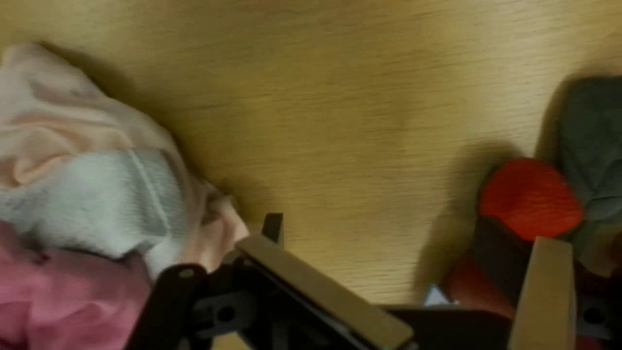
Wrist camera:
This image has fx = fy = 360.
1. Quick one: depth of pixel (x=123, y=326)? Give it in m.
about 0.198 m
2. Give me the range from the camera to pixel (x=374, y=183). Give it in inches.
about 9.0 in
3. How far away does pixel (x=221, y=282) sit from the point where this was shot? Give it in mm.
about 108 mm
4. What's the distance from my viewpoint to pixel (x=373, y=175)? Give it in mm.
about 227 mm
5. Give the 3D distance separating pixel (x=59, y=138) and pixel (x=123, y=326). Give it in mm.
about 114 mm
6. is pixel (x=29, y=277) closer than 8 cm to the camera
no
